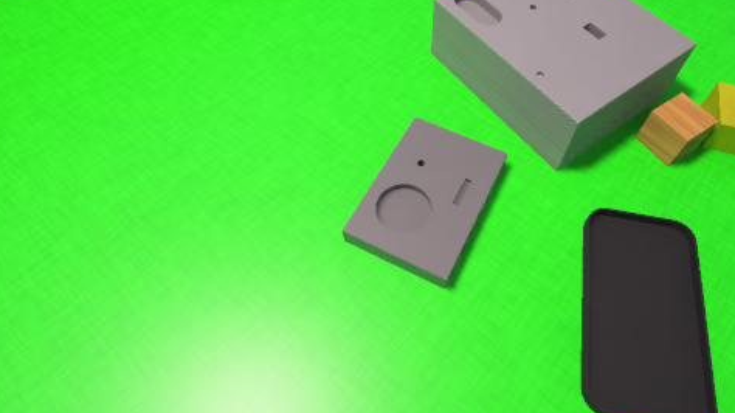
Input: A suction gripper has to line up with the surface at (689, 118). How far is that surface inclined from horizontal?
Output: Approx. 0 degrees.
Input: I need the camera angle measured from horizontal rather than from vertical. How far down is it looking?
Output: Approx. 61 degrees.
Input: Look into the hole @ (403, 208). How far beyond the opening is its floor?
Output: Approx. 8 mm.
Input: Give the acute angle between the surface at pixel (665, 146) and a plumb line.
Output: Approx. 0 degrees.
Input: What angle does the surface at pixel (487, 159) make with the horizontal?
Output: Approx. 0 degrees.
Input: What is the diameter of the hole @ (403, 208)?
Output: Approx. 45 mm.
